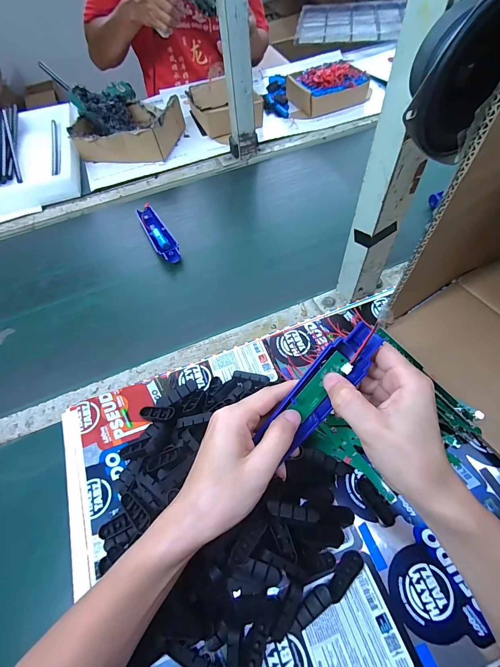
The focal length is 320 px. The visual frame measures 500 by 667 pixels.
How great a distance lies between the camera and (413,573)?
0.30 metres

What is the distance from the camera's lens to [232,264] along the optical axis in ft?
1.98

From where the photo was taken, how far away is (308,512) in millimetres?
299

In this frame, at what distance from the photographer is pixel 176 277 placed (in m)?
0.58

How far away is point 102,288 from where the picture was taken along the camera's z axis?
547mm

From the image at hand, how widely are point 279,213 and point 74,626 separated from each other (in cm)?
62.3

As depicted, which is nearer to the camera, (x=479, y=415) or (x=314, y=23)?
(x=479, y=415)

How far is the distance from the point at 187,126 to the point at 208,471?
865 millimetres

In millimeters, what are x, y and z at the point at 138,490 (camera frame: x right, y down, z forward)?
(-113, 160, 327)

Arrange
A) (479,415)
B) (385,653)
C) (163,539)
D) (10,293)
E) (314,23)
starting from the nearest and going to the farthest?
(163,539) → (385,653) → (479,415) → (10,293) → (314,23)

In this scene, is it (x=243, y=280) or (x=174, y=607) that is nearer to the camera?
(x=174, y=607)

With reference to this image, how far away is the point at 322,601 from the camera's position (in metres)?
0.28

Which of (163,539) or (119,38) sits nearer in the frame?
(163,539)

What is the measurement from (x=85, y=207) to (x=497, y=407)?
796 millimetres

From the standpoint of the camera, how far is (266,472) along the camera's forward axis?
242mm

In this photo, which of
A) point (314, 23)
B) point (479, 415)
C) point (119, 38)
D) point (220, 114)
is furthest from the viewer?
point (314, 23)

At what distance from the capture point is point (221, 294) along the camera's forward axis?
60.3 centimetres

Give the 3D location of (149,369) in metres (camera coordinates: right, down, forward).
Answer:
(-0.141, 0.051, 0.454)

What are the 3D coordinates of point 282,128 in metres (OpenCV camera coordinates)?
(0.079, -0.499, 0.783)

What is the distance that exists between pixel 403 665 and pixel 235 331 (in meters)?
0.38

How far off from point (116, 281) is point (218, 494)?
0.44 m

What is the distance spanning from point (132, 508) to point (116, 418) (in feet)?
0.40

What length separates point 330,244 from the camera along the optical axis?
22.36 inches
